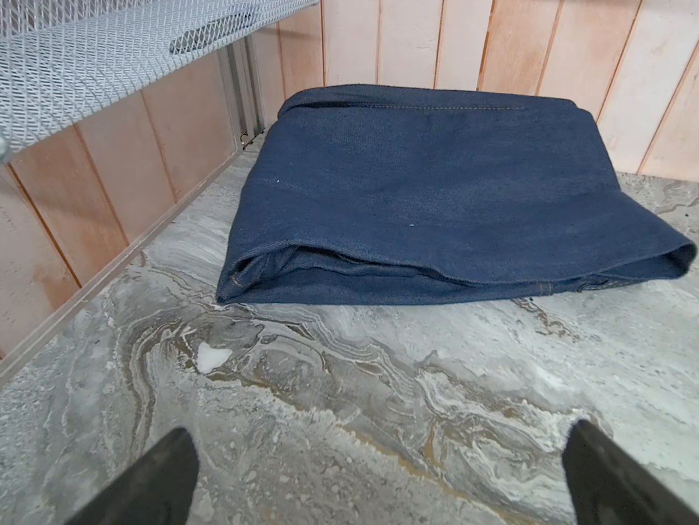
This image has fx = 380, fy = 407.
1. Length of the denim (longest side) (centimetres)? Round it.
roughly 30 cm
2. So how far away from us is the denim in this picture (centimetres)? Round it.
roughly 31 cm
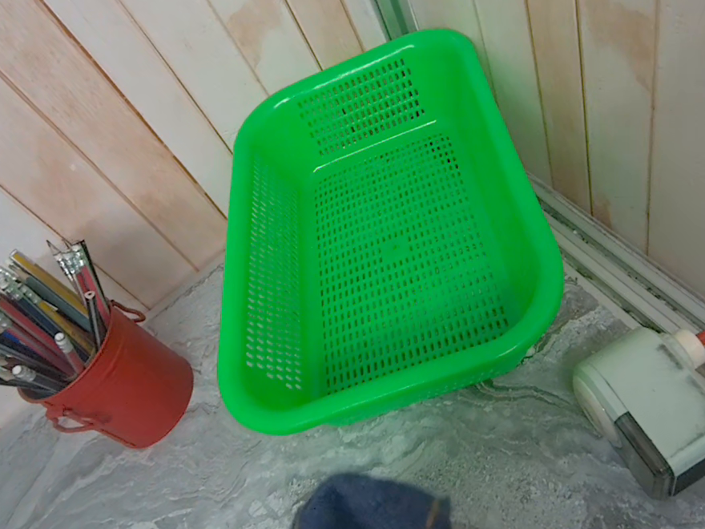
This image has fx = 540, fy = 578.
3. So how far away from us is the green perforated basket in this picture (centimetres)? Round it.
roughly 54 cm
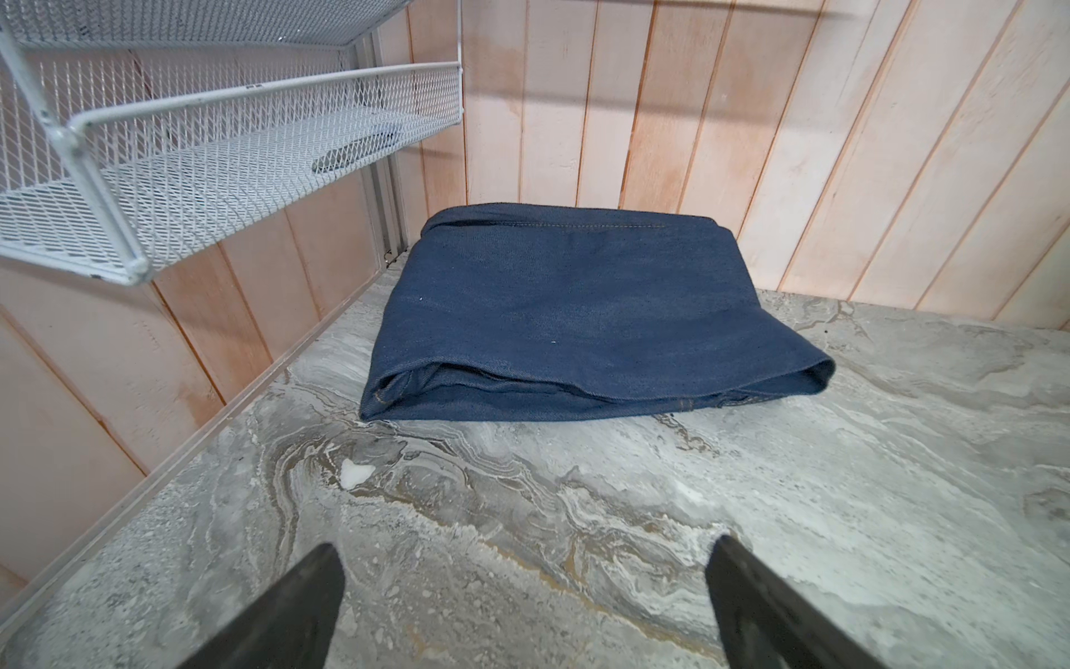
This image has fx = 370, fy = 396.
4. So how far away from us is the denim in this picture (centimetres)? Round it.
roughly 31 cm
